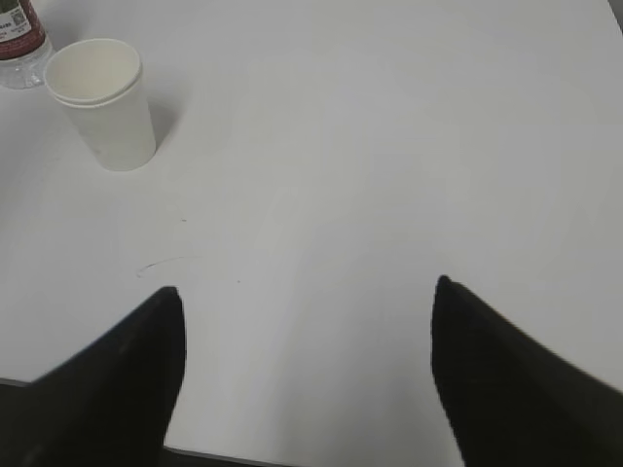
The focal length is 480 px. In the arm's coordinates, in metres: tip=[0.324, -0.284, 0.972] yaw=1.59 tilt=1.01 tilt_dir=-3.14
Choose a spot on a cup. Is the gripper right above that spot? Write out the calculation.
Cup: at (93, 75)
Going straight down, the gripper lands at: (296, 441)
Gap right in the picture ~ -0.163 m
Gap up in the picture ~ 0.262 m
Picture right, in the arm's axes = (cos(yaw), sin(yaw)) = (cos(1.59), sin(1.59)) = (-0.019, 1.000)
Picture up, in the arm's axes = (-sin(yaw), cos(yaw)) = (-1.000, -0.019)
Move = gap right * picture right + gap up * picture up = -0.163 * (-0.019, 1.000) + 0.262 * (-1.000, -0.019) = (-0.259, -0.168) m
Target = tip + move = (0.324, -0.284) + (-0.259, -0.168) = (0.065, -0.452) m
Distance to move = sqrt((-0.259)**2 + (-0.168)**2) = 0.309 m
Lined up (within 0.02 m)? 0.309 >= 0.02, so no
